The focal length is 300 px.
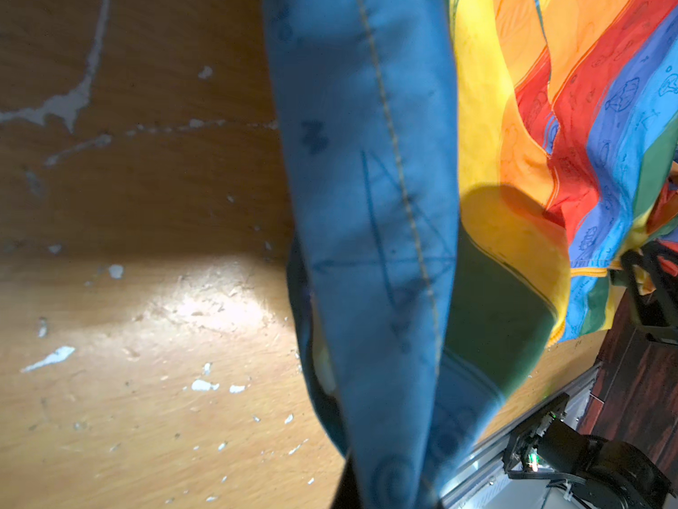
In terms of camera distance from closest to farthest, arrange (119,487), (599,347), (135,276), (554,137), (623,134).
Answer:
(135,276)
(119,487)
(554,137)
(623,134)
(599,347)

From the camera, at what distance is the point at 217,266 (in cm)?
12.6

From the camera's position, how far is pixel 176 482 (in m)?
0.148

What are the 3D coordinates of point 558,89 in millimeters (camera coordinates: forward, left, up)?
(167, -134, 95)

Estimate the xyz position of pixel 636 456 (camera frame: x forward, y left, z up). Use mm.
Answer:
(340, -389, -249)

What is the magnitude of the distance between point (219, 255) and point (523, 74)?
0.544ft

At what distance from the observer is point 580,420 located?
64.7cm

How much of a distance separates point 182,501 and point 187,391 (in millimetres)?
56

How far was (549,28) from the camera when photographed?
0.135m

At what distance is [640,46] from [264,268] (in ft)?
0.853

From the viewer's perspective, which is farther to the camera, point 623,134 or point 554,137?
point 623,134

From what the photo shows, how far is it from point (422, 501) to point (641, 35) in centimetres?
26.3

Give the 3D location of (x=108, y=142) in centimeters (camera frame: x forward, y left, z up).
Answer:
(9.9, 6.6, 3.1)

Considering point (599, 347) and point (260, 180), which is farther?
point (599, 347)

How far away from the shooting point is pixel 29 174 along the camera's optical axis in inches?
3.71

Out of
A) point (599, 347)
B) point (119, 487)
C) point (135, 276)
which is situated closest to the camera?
point (135, 276)

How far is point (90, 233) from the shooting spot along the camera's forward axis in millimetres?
104

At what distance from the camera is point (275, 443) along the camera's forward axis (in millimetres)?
171

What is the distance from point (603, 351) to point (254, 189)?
2.717ft

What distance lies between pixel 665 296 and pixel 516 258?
0.909 ft

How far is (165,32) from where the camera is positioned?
9.7 centimetres

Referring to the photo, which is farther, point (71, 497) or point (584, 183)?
point (584, 183)

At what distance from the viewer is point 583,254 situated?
8.75 inches
